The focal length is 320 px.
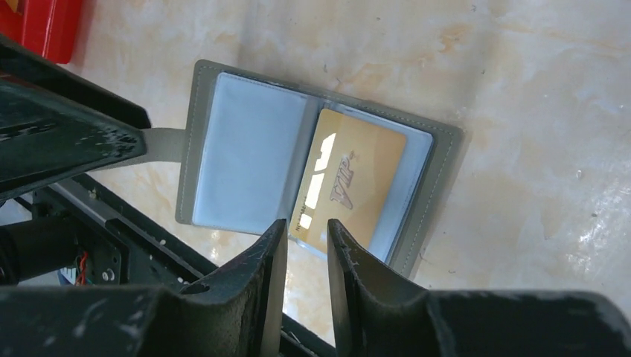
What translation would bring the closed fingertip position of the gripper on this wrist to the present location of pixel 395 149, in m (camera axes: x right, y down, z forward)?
(0.047, -0.037, 0.025)

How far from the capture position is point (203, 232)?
0.907 feet

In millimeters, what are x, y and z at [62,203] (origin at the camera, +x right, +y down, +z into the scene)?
(-304, 27, 381)

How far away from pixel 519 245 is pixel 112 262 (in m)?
0.370

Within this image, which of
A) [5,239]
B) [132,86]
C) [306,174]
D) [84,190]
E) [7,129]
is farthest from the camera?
[84,190]

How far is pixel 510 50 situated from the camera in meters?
0.149

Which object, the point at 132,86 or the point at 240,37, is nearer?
the point at 240,37

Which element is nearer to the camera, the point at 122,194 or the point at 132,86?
the point at 132,86

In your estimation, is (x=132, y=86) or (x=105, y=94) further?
(x=132, y=86)

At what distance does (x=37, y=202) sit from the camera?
414 millimetres

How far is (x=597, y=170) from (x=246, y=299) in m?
0.160

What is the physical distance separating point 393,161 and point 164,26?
219 millimetres

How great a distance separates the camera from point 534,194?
0.153 meters

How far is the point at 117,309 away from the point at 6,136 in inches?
5.76

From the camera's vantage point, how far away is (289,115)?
184 millimetres

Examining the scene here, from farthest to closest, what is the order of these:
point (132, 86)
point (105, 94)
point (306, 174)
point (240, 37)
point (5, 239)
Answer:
point (5, 239)
point (132, 86)
point (240, 37)
point (306, 174)
point (105, 94)

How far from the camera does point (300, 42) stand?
20.2 cm

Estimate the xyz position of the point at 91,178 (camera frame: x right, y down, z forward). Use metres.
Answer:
(-0.255, -0.003, 0.362)

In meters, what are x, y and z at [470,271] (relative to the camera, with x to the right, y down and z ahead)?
(0.084, 0.049, 0.173)

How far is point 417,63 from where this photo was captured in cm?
17.0

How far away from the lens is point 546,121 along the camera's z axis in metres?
0.146

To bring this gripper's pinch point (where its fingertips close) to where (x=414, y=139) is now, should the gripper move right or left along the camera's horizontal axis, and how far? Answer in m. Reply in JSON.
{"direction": "right", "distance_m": 0.056}

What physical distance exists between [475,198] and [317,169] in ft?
0.291

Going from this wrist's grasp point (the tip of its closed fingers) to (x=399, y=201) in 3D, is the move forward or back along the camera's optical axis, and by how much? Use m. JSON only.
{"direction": "forward", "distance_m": 0.025}

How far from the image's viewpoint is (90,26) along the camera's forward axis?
0.312 metres

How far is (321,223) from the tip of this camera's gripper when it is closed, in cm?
5.4
